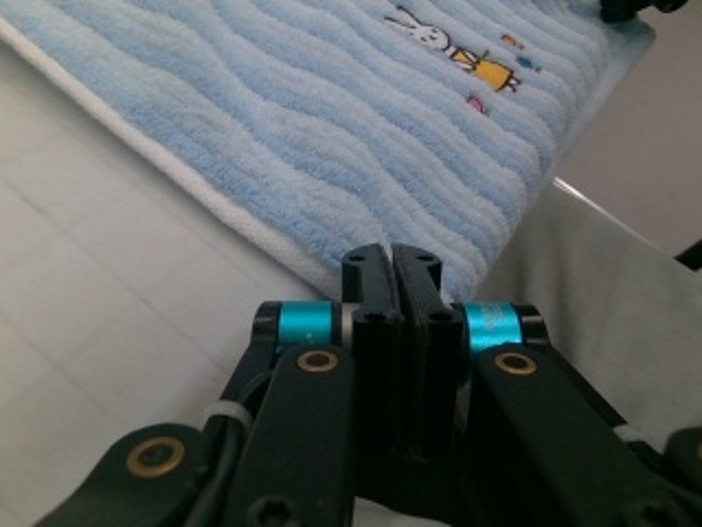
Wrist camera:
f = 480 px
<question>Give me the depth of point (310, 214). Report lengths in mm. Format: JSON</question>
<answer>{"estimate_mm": 121}</answer>
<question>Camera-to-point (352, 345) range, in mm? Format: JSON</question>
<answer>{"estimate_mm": 77}</answer>
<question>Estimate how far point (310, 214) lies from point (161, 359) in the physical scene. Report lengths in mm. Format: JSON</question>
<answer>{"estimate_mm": 52}</answer>
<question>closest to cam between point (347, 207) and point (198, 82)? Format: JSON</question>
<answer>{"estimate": "point (347, 207)"}</answer>
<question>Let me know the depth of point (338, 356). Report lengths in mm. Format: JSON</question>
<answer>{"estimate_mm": 70}</answer>
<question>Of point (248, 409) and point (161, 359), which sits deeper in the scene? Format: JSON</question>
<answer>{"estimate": "point (161, 359)"}</answer>
